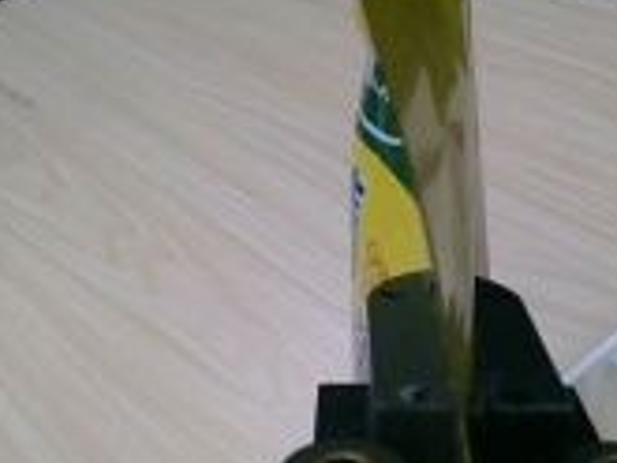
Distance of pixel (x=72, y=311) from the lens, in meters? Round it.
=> 0.43
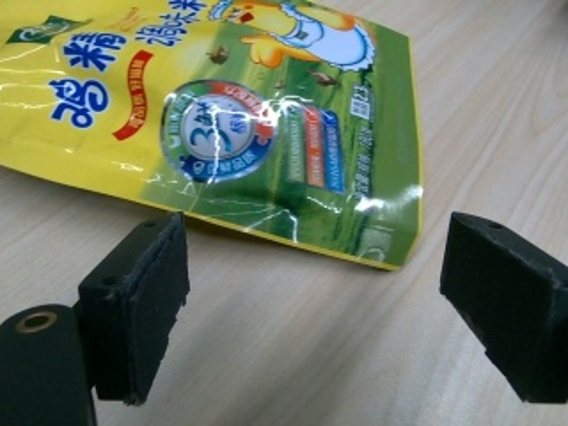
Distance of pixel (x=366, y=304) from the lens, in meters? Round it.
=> 0.13
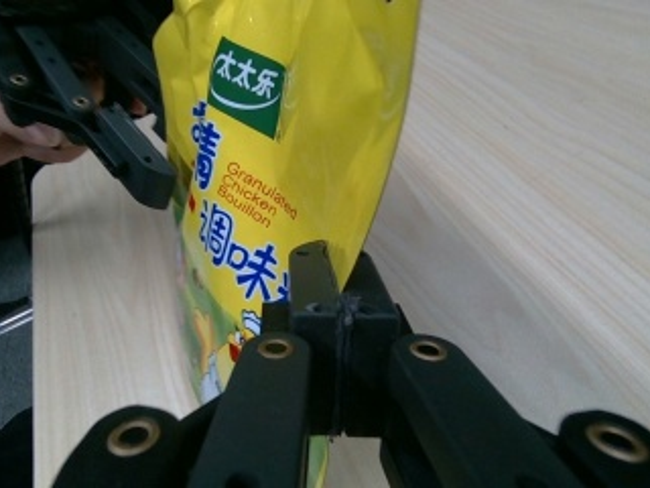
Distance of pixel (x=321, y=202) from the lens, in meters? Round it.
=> 0.10
